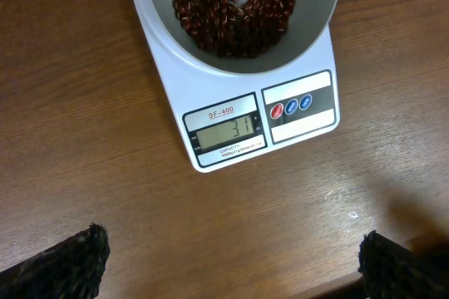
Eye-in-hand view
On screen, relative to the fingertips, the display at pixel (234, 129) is higher.
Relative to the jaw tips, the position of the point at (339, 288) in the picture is lower.
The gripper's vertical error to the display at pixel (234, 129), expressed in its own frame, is 0.02 m down.
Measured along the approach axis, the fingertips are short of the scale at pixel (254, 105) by 0.17 m.
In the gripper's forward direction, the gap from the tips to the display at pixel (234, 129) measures 0.16 m.
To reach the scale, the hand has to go right.
